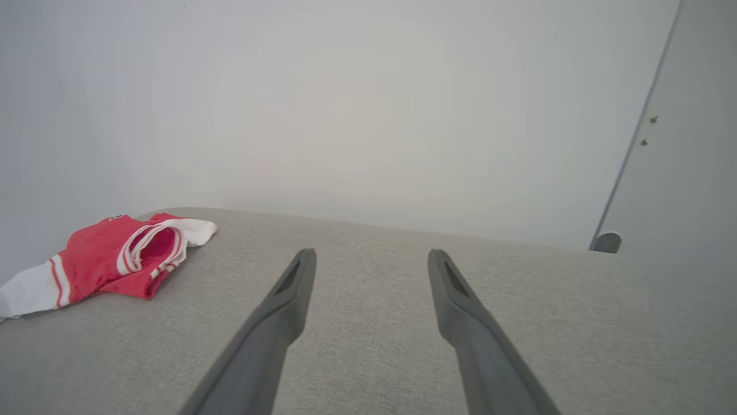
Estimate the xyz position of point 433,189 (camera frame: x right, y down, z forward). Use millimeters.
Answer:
(127, -33, 547)

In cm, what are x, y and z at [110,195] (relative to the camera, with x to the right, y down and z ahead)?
(-76.3, -3.7, 82.3)

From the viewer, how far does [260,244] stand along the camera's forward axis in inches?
15.45

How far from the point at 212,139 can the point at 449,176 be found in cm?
52.7

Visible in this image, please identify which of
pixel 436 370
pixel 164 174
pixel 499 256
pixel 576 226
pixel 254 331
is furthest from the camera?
pixel 164 174

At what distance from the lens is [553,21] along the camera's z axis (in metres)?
0.385

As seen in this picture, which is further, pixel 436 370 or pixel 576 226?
pixel 576 226

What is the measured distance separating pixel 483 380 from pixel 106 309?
400 mm

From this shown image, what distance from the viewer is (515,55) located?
1.367ft

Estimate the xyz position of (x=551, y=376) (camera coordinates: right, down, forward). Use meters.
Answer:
(0.135, 0.123, 0.203)

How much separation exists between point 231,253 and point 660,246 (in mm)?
732

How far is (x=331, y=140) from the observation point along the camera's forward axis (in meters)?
0.563

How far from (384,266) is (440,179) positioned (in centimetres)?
26.4

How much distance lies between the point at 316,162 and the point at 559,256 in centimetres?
45.0

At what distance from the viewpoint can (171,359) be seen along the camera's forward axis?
243mm

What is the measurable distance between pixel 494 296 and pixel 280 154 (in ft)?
1.632

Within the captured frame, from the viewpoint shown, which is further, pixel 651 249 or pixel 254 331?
pixel 651 249

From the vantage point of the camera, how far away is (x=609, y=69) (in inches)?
15.36

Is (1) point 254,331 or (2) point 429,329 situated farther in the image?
(2) point 429,329

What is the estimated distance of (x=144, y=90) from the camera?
0.637 meters

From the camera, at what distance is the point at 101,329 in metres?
0.278

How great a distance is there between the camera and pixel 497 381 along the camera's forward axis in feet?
0.203

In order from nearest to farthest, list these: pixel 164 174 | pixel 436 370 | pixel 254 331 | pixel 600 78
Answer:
pixel 254 331 < pixel 436 370 < pixel 600 78 < pixel 164 174
